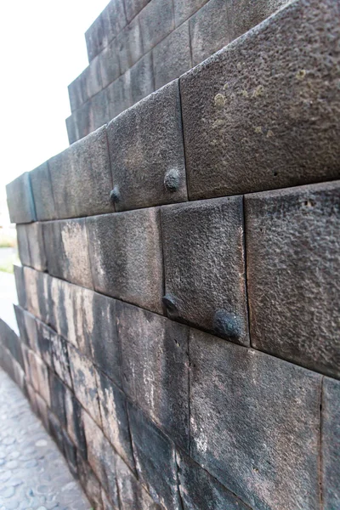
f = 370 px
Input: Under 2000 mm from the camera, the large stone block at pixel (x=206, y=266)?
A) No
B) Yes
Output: B
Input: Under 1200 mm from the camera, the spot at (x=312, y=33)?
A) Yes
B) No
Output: A
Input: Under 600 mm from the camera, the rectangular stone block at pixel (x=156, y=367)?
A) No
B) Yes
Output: A
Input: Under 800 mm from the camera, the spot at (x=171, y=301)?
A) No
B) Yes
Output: A
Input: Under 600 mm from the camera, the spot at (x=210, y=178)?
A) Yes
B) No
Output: B
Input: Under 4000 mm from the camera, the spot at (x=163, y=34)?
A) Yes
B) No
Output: A
